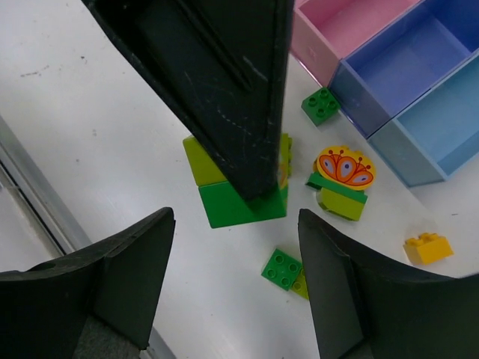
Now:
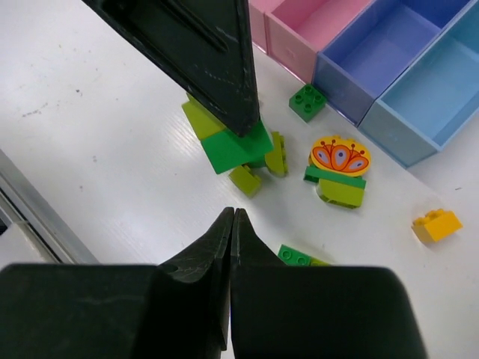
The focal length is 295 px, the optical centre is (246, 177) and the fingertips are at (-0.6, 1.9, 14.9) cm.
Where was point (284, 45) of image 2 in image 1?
[307, 43]
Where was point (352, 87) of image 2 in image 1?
[370, 100]
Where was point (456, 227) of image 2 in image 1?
[447, 254]
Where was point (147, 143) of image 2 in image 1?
[150, 124]
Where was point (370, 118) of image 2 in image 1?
[382, 134]
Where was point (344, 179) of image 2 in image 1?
[346, 192]
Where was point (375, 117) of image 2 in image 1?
[387, 133]
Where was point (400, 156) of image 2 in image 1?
[404, 175]
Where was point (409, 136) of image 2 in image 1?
[418, 160]
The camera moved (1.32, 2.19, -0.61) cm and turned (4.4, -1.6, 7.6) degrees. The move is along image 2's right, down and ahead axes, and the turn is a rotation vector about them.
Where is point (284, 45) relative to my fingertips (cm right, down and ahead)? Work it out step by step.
Match in image 1: (307, 43)
Lens distortion: small
Corrected for the turn = (307, 43) rotated by (-4.4, 1.6, -7.6) degrees = (297, 62)
Shift in y = 62 - 45 = 17 px
Pixels from centre = 62 - 177 = -115 px
Depth = (focal length · move down - pixels from centre · move ahead) / shift = (295 · 2.19 - (-115) · (-0.61)) / 17 = (646.05 - 70.15) / 17 = 575.9 / 17 = 33.9 cm
Right of the camera ≈ 4.5 cm
Down from the camera ≈ -15.3 cm
Offset = (right, down, depth) - fingertips = (4.5, -15.3, 33.9) - (-0.6, 1.9, 14.9) = (5.1, -17.2, 19.0) cm
If I closed now, would that point be between the fingertips? no
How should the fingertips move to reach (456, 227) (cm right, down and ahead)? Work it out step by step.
Match in image 1: (447, 254)
Lens distortion: small
Corrected for the turn = (447, 254) rotated by (-4.4, 1.6, -7.6) degrees = (474, 251)
Shift in y = 251 - 227 = 24 px
Pixels from centre = 251 - 177 = 74 px
Depth = (focal length · move down - pixels from centre · move ahead) / shift = (295 · 2.19 - 74 · (-0.61)) / 24 = (646.05 - (-45.14)) / 24 = 691.19 / 24 = 28.8 cm
Right of the camera ≈ 20.9 cm
Down from the camera ≈ 5.0 cm
Offset = (right, down, depth) - fingertips = (20.9, 5.0, 28.8) - (-0.6, 1.9, 14.9) = (21.5, 3.1, 13.9) cm
If I closed now, would that point be between the fingertips? no
